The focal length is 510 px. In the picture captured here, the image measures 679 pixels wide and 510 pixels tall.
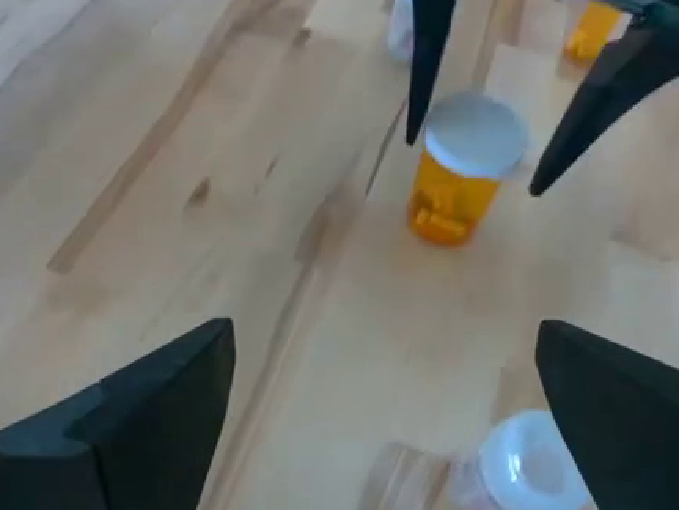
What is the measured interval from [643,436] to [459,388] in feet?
0.512

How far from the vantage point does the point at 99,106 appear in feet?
0.980

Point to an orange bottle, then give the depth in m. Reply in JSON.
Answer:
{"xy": [461, 166], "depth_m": 0.211}

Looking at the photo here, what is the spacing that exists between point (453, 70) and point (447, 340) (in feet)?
0.627

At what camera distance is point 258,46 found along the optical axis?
13.16 inches

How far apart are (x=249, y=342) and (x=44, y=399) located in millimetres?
87

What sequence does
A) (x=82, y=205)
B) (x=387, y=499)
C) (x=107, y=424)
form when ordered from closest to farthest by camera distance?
(x=107, y=424), (x=387, y=499), (x=82, y=205)

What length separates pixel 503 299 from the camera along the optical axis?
250mm

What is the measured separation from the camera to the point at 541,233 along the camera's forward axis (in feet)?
0.893

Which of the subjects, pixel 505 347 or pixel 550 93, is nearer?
pixel 505 347

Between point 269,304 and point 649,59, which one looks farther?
point 269,304

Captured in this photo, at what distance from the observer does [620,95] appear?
0.192 m

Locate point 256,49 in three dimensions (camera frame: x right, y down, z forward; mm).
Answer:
(-54, -135, 333)

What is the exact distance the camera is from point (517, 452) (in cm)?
15.6

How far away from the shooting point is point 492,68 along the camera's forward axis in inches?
13.34

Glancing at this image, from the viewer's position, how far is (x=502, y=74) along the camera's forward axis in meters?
0.337

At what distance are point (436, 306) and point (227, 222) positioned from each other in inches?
4.47

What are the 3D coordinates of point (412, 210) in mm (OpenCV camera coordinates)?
(37, -23, 260)
